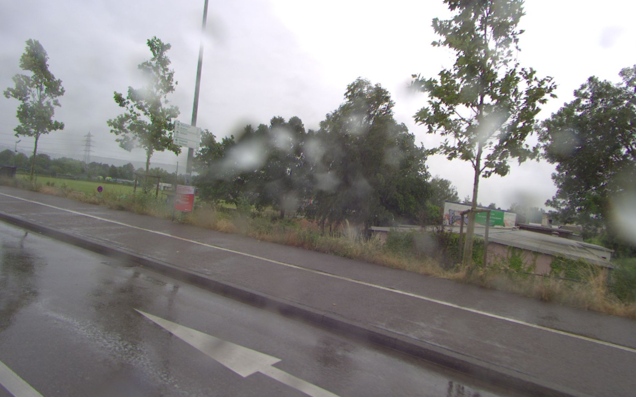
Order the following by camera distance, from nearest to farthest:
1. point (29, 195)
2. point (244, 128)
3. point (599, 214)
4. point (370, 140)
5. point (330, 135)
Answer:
point (29, 195)
point (599, 214)
point (330, 135)
point (370, 140)
point (244, 128)

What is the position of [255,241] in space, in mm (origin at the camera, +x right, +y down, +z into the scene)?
(-1758, 1169, 10331)

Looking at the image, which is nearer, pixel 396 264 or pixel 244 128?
pixel 396 264

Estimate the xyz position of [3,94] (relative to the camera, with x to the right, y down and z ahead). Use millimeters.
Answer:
(-18042, -5746, 21667)

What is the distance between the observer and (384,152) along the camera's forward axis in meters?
36.6

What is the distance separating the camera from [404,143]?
176ft

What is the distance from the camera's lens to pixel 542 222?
2288 inches

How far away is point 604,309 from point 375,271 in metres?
4.22

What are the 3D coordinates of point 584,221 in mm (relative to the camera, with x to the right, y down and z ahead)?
(18968, 1569, 24973)

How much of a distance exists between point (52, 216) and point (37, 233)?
2630mm

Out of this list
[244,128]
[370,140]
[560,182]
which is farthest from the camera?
[244,128]

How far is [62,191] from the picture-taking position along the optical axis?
17.6 metres

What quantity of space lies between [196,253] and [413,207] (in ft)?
148

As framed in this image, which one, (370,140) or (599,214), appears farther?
(370,140)

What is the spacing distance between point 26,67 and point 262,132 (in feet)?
79.8

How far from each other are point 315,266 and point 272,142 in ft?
126

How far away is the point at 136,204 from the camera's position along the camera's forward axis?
46.8ft

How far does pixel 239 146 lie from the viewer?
47.5 meters

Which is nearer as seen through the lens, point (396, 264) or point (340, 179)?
point (396, 264)

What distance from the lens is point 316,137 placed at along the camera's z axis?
124ft

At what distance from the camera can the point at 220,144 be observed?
171 ft

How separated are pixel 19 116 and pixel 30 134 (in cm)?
106

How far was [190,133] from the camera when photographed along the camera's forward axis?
12.8 metres
